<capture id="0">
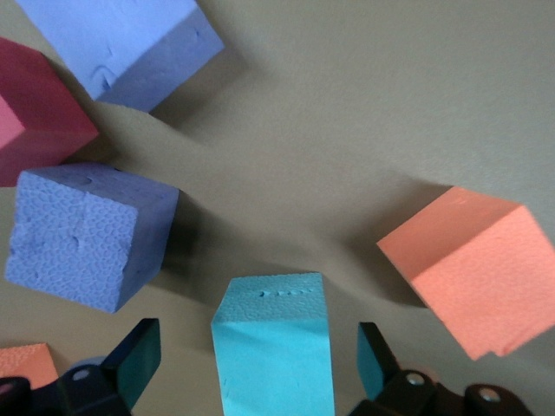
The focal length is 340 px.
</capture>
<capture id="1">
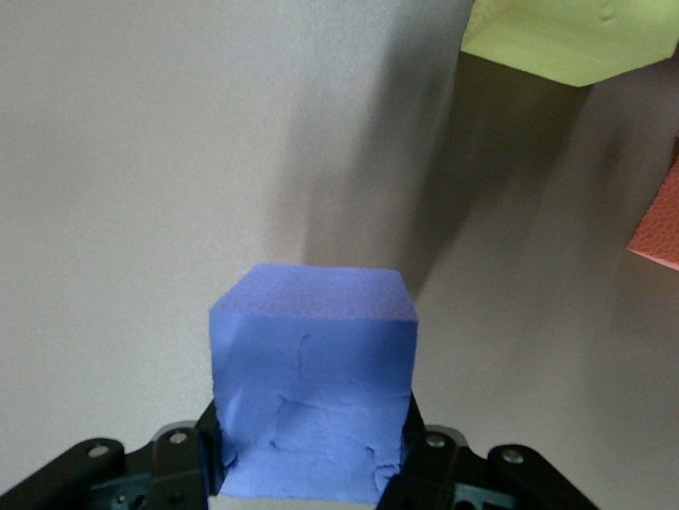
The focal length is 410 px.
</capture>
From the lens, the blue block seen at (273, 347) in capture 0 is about 15.7 centimeters away.
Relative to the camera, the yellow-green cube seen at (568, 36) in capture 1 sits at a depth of 15.1 centimeters.
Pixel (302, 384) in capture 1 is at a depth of 11.8 centimeters.
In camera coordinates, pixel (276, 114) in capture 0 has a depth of 20.1 centimeters.
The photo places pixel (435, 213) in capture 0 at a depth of 19.4 centimeters.
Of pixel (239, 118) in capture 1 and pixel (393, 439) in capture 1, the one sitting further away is pixel (239, 118) in capture 1.
